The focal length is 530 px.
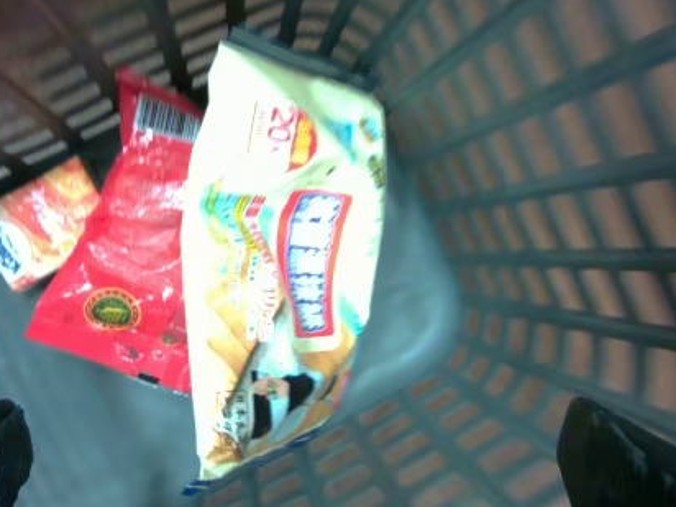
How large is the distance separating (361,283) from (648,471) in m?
0.233

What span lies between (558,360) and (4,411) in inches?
9.85

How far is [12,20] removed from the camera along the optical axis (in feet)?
0.576

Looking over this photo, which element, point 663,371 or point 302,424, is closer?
point 663,371

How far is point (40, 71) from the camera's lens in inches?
8.46

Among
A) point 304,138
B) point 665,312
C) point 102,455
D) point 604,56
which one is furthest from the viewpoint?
point 102,455

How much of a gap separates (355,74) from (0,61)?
0.200 m

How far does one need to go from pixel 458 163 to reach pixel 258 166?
109 mm

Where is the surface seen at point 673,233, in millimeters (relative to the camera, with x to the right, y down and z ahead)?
(113, -7, 188)

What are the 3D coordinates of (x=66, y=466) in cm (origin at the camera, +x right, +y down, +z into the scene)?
(-17.3, 13.6, 32.7)

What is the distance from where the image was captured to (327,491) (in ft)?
0.941

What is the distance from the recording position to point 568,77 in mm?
194

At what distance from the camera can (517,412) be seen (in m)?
0.275

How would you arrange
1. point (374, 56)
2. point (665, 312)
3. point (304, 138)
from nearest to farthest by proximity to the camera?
1. point (665, 312)
2. point (304, 138)
3. point (374, 56)

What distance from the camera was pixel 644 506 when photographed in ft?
0.255

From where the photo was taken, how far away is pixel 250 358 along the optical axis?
251mm

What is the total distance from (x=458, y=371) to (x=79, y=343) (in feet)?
0.724

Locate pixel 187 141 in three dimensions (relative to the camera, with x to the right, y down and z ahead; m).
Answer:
(-0.077, -0.057, 0.266)

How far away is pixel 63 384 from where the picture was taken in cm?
32.5

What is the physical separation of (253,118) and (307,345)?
11.7 centimetres

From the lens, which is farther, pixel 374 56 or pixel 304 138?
pixel 374 56

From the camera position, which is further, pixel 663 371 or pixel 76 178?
pixel 76 178

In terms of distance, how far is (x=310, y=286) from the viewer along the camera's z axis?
279 millimetres
